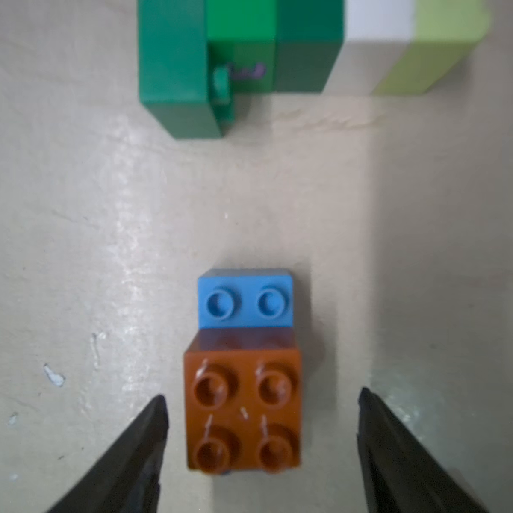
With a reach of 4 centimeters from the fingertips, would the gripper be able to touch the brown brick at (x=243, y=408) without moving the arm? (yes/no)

yes

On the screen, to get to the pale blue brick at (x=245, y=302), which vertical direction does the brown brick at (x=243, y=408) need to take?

up

